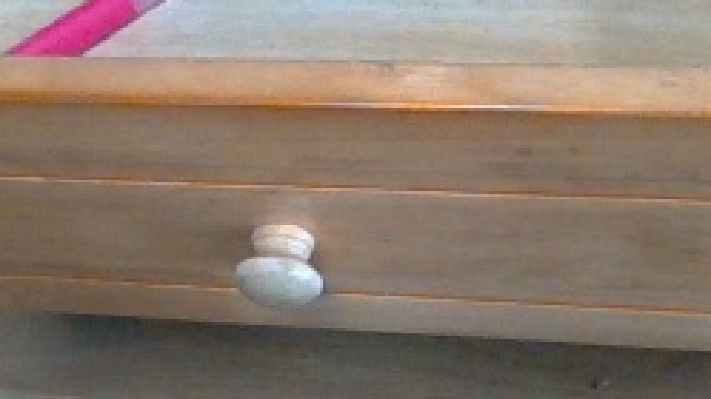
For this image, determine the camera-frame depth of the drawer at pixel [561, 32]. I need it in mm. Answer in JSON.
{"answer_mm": 394}
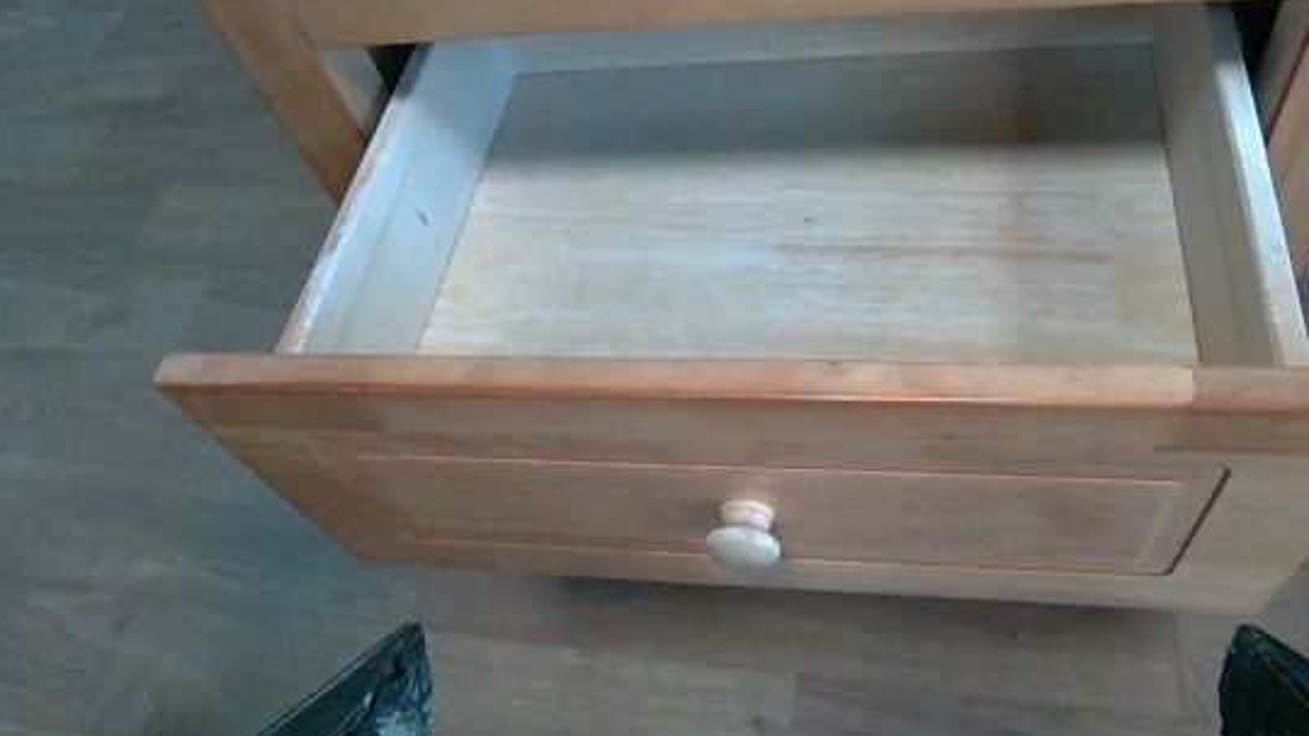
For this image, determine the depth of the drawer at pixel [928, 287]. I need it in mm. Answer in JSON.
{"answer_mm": 411}
